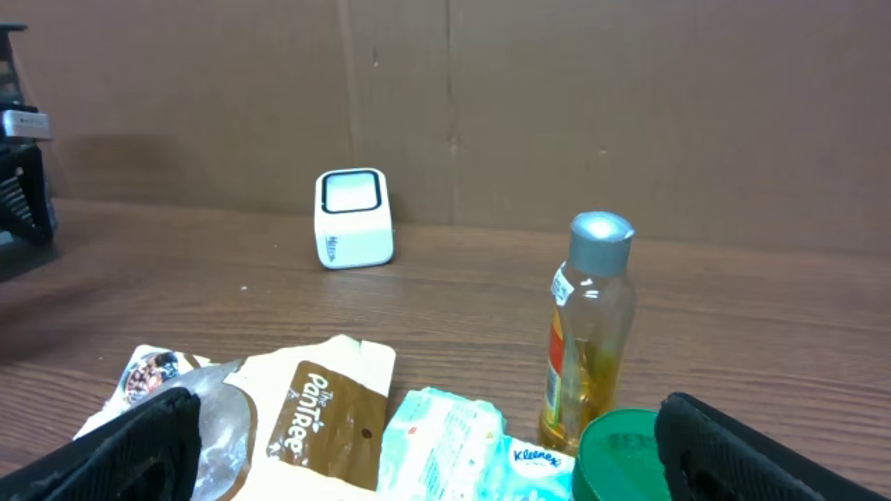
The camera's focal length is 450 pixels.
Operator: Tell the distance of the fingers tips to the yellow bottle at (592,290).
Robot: Distance is 16.3 cm.
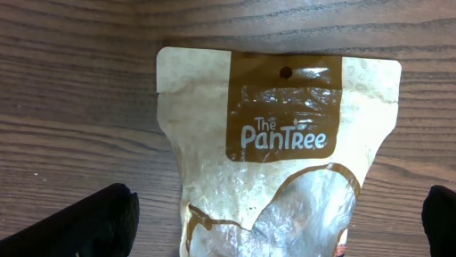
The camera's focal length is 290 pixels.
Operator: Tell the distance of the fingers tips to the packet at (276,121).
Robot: Distance is 8.1 cm.
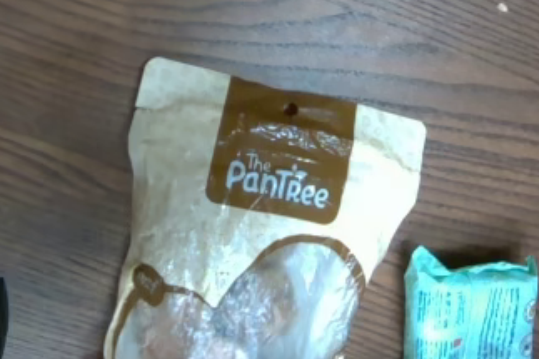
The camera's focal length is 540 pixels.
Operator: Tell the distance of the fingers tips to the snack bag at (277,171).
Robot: Distance is 17.5 cm.
